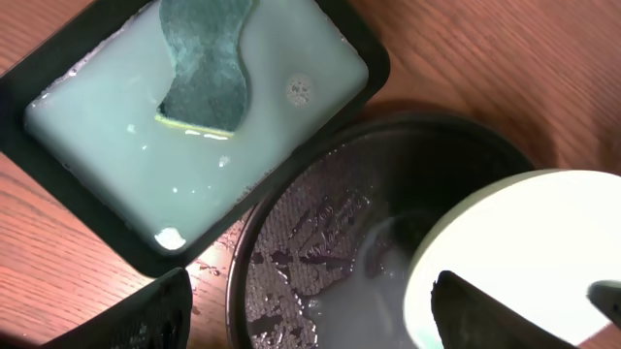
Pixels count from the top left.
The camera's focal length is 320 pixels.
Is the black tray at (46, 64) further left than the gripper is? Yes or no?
Yes
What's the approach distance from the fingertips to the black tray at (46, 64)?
165mm
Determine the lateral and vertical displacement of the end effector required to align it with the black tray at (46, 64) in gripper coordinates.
Left by 191mm, up by 45mm
